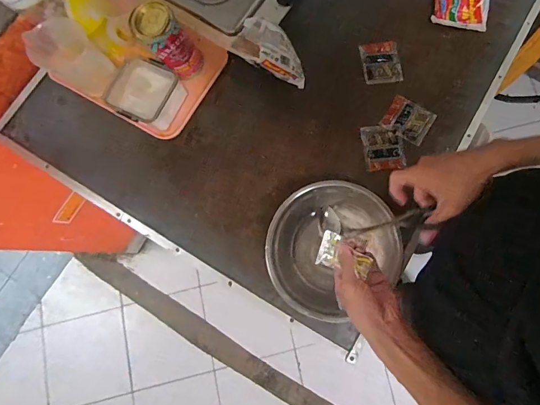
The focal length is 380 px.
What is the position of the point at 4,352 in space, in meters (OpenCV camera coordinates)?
(-0.999, 0.564, 1.668)

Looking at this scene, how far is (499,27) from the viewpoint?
654 mm

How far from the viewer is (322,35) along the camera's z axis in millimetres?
705

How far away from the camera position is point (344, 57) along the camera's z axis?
2.324ft

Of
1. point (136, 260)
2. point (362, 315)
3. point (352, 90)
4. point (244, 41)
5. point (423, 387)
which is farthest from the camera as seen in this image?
point (136, 260)

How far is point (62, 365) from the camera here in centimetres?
160.7

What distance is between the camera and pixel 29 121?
0.798 metres

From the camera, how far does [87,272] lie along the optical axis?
1.604m

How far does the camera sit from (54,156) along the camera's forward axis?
0.776m

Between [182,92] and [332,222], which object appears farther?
[182,92]

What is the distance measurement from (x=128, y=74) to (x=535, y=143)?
2.167 feet

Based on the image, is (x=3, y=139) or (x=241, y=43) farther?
(x=3, y=139)

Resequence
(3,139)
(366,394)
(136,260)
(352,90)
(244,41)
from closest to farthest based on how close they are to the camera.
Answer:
1. (244,41)
2. (352,90)
3. (3,139)
4. (366,394)
5. (136,260)

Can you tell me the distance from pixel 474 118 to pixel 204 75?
20.93 inches

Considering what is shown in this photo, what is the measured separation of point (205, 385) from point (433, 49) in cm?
135.6

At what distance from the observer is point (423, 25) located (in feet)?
2.243

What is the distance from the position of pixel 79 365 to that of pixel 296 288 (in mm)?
1321

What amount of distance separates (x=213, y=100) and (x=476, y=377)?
0.643 m

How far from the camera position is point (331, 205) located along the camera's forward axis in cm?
66.6

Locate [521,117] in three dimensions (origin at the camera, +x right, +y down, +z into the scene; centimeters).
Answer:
(104.9, -35.3, 141.2)

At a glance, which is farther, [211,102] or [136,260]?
[136,260]

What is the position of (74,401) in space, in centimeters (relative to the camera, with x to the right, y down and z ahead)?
(-70.2, 72.3, 157.9)

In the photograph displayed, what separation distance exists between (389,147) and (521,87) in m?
1.130
